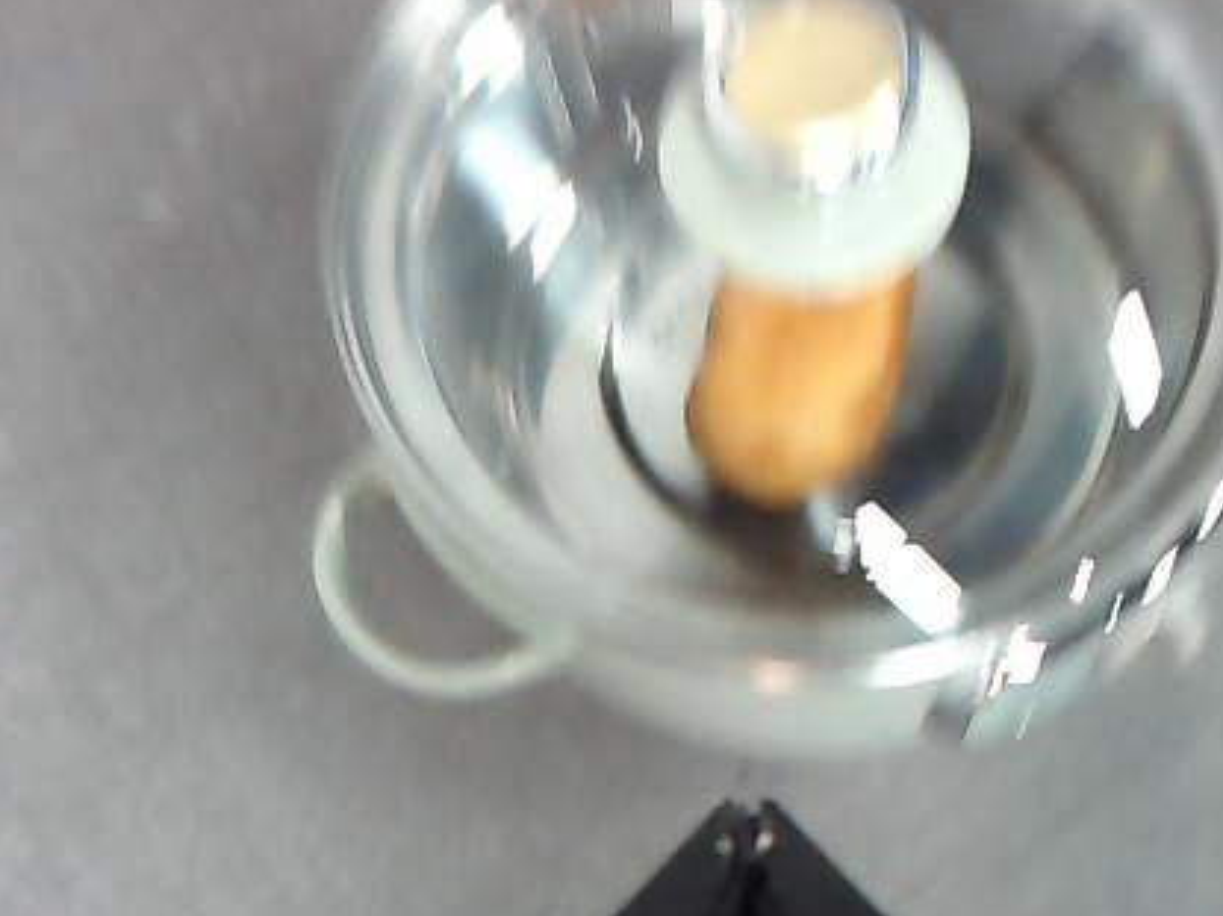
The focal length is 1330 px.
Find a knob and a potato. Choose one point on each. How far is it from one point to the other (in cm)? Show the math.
Knob: pixel (817, 134), depth: about 27.8 cm
Potato: pixel (800, 384), depth: about 32.9 cm
Offset in the image plane: about 4.4 cm
Depth offset = 32.9 - 27.8 = 5.1 cm
Straight-line distance = sqrt(offset in the image plane^2 + depth offset^2) = sqrt(4.4^2 + 5.1^2) = 6.7 cm
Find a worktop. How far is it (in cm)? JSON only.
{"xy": [48, 458], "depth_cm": 48.5}
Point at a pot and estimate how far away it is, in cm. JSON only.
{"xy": [481, 310], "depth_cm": 37.5}
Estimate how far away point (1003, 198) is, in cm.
40.1
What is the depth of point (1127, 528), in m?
0.314
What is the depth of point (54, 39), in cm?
52.7
